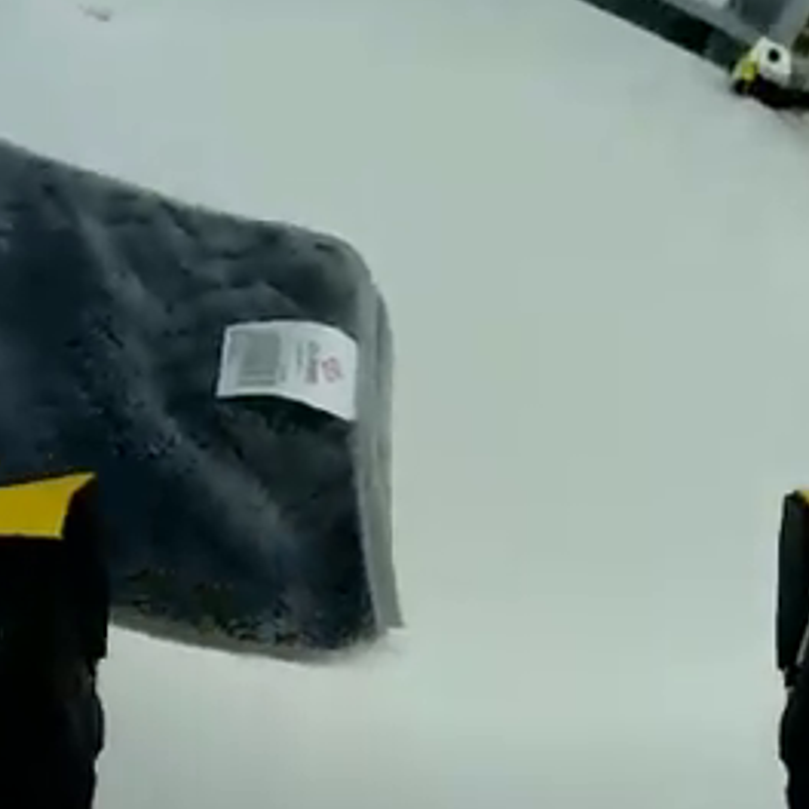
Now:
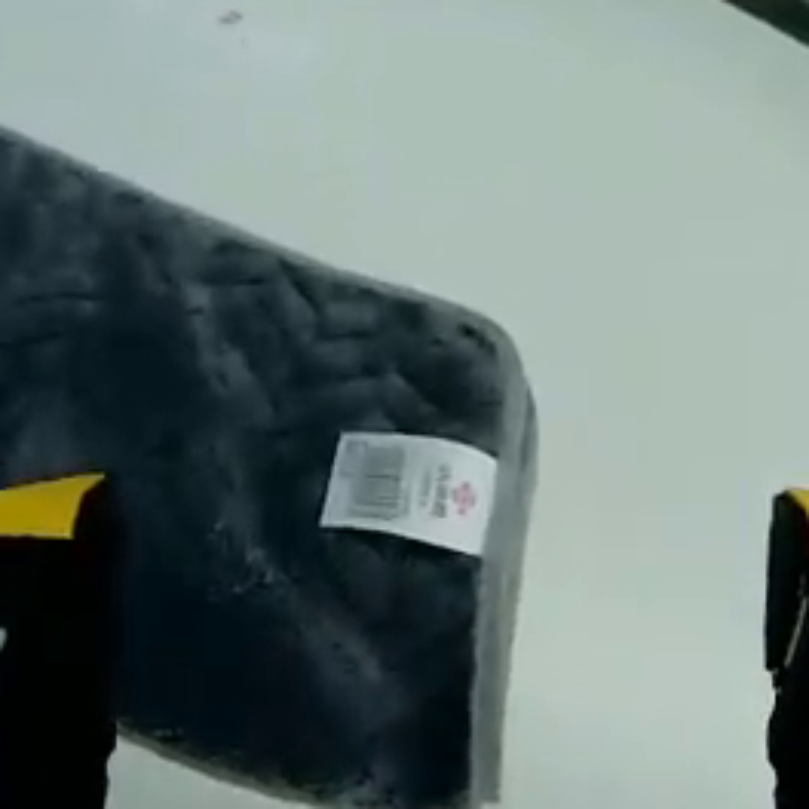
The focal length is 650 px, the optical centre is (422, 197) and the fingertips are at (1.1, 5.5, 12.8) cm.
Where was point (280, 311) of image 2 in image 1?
[165, 240]
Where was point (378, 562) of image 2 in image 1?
[267, 429]
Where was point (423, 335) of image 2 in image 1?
[283, 251]
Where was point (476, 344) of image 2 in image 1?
[328, 255]
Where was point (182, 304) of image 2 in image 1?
[82, 237]
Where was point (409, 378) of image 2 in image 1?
[275, 286]
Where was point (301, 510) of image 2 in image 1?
[200, 388]
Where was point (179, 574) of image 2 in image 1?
[98, 440]
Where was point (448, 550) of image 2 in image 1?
[324, 412]
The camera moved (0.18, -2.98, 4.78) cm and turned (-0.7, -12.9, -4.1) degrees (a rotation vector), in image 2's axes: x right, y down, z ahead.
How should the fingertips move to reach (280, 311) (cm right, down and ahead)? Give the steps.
Same point in image 1: (165, 240)
Lens distortion: small
With the camera's turn undone = (165, 240) rotated by (0.7, 12.9, 4.1) degrees = (321, 217)
Parallax in y = 217 - 311 = -94 px
Pixels from centre = 217 - 197 = 20 px
Depth = (focal length * move down - pixels from centre * move ahead) / parallax = (650 * (-2.98) - 20 * 4.78) / (-94) = (-1937 - 95.6) / (-94) = -2032.6 / (-94) = 21.6 cm
Right of the camera ≈ -4.9 cm
Down from the camera ≈ 3.9 cm
From the fingertips = (right, down, depth) - fingertips = (-4.9, 3.9, 21.6) - (1.1, 5.5, 12.8) = (-6.0, -1.6, 8.8) cm
Between the fingers? no
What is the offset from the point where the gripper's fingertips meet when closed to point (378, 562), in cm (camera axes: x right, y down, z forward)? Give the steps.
Same point in image 1: (267, 429)
Lens distortion: too large to triangulate
Depth ≈ 15.5 cm
Right of the camera ≈ -1.2 cm
Down from the camera ≈ 9.8 cm
From the fingertips = (right, down, depth) - fingertips = (-1.2, 9.8, 15.5) - (1.1, 5.5, 12.8) = (-2.3, 4.3, 2.7) cm
Between the fingers? no
